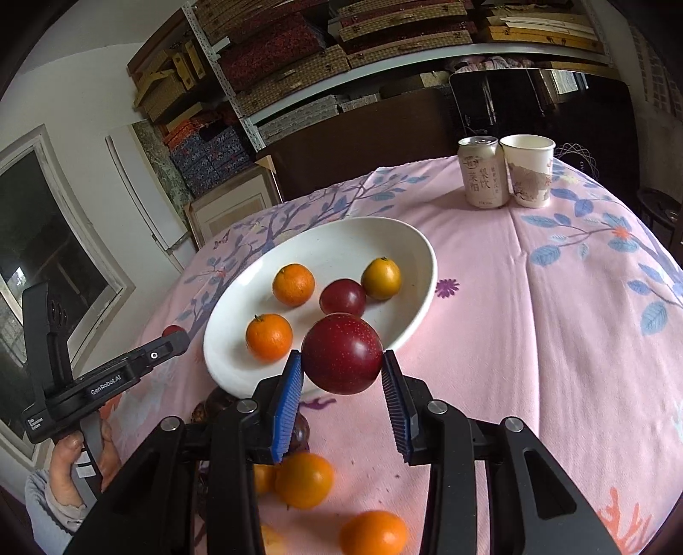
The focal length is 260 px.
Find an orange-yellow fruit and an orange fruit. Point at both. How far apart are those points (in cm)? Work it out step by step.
Orange-yellow fruit: at (269, 332), depth: about 21.9 cm
Orange fruit: at (295, 282), depth: about 26.7 cm
Offset in the image plane: about 4.7 cm
Depth offset = 26.7 - 21.9 = 4.8 cm
Distance = sqrt(offset in the image plane^2 + depth offset^2) = sqrt(4.7^2 + 4.8^2) = 6.7 cm
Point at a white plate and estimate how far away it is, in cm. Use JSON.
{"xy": [337, 249], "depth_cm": 34.0}
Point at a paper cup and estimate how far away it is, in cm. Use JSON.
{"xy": [527, 153], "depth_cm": 21.1}
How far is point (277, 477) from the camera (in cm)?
13.3
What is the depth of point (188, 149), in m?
1.19
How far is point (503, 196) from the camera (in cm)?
28.1
